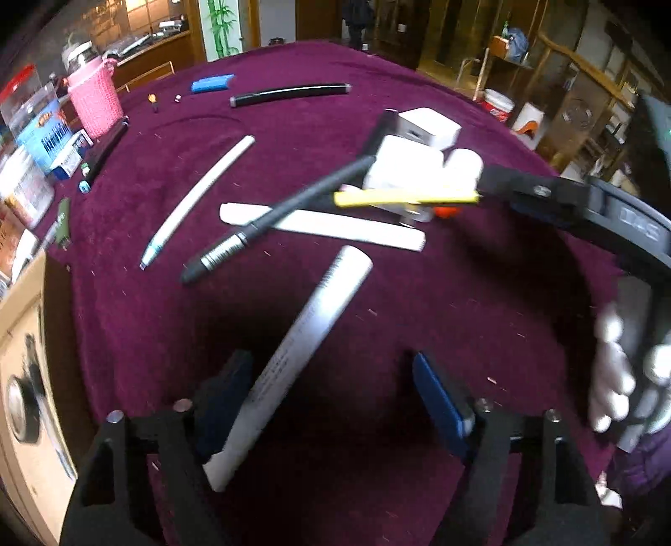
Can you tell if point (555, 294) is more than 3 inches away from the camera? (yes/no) yes
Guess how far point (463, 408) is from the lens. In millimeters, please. 70 millimeters
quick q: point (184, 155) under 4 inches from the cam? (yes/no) no
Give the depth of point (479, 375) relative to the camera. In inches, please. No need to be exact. 5 inches
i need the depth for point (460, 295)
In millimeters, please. 140 millimeters
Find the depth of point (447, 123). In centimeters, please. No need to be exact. 20 centimeters
